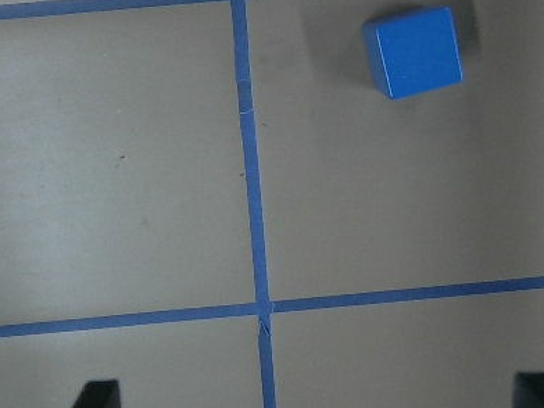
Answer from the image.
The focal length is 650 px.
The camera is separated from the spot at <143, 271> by 49.5 centimetres.
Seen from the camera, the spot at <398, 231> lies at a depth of 49.5 centimetres.
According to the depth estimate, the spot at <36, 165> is 46.6 centimetres from the camera.
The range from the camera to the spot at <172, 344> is 51.4 centimetres.
